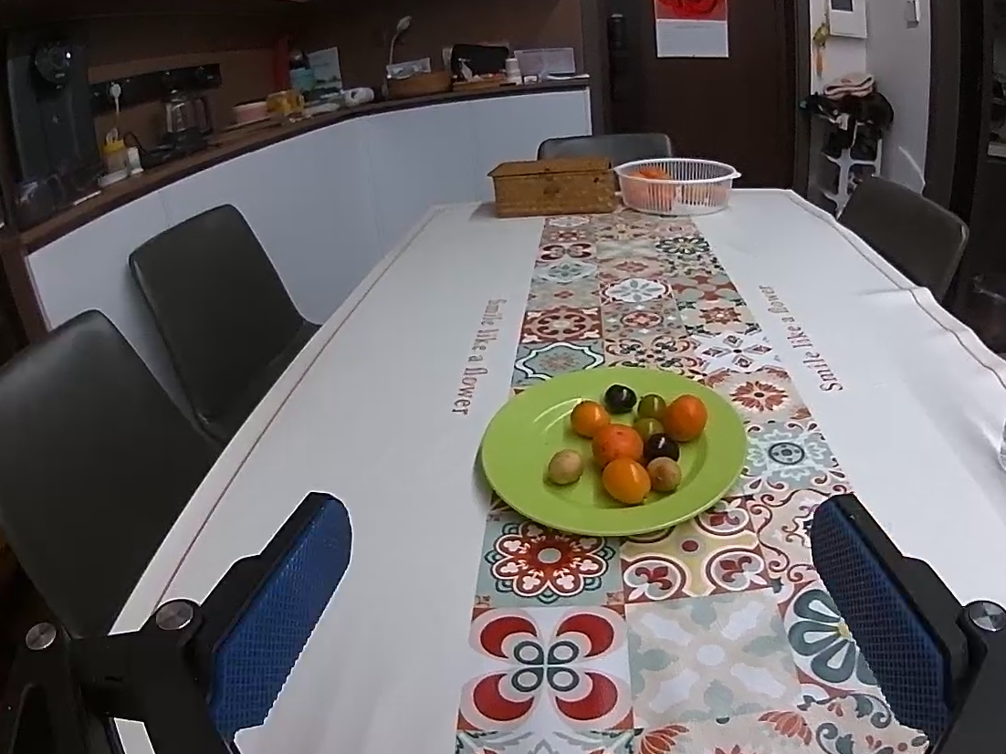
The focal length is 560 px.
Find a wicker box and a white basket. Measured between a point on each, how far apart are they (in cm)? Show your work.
Wicker box: at (533, 185), depth ≈ 114.3 cm
White basket: at (696, 185), depth ≈ 106.6 cm
Offset across the image ≈ 32.7 cm
Depth offset = 114.3 - 106.6 = 7.7 cm
Straight-line distance = √(offset across the image² + depth offset²) = √(32.7² + 7.7²) = 33.6 cm
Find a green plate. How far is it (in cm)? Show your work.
Position in the image: (529, 428)
Edge pixels: (483, 467), (745, 434)
Span in the image = √((745 - 483)² + (467 - 434)²) = 264 px
True span ≈ 21.8 cm
Depth = focal length · true span / span in the image = 560 · 21.8 / 264 = 46.2 cm
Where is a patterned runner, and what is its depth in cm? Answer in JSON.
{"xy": [675, 725], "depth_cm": 25.5}
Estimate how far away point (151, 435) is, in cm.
68.4
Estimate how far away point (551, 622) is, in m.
0.327
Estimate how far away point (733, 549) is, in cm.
36.9
